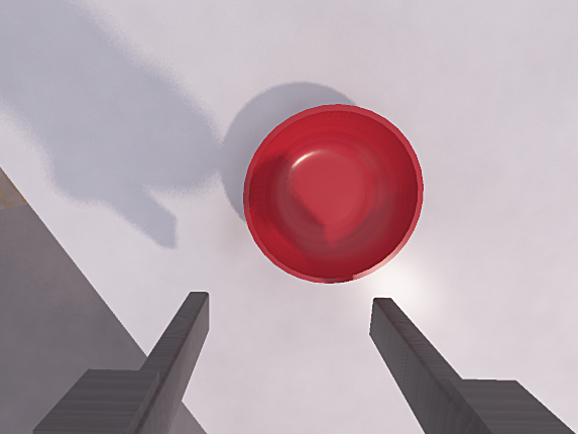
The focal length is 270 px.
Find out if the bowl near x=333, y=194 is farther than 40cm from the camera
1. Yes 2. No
2.

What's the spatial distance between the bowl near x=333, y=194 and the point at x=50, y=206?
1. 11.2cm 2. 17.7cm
2.

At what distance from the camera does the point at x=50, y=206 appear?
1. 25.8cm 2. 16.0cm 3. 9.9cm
2.

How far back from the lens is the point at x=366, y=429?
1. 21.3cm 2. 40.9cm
1.

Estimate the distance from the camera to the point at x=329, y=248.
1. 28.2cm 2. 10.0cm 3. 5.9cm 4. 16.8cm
4.

